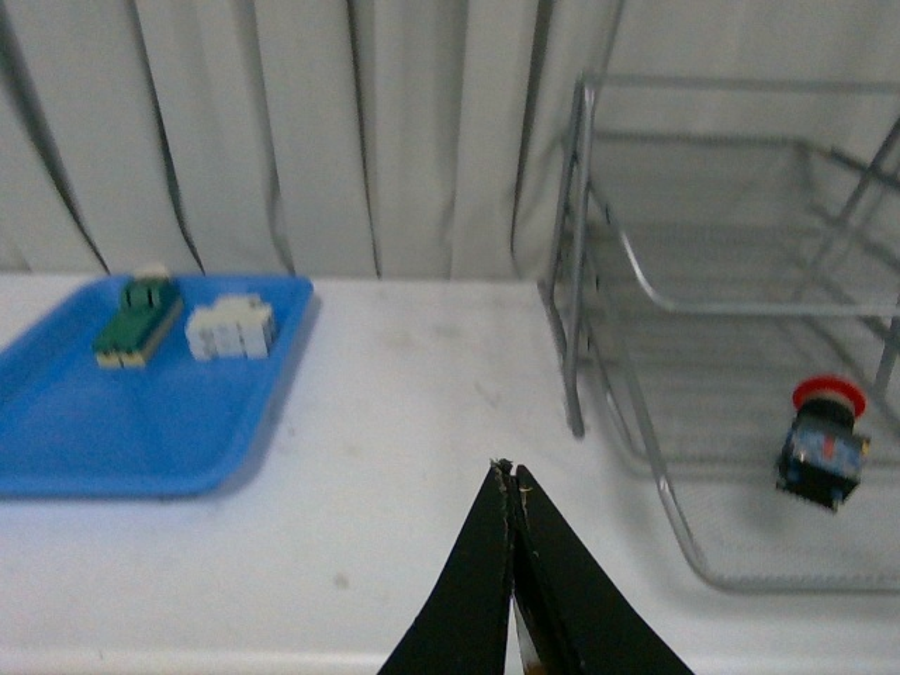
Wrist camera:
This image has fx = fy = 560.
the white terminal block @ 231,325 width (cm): 8
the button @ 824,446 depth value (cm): 30
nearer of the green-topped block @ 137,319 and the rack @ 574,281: rack
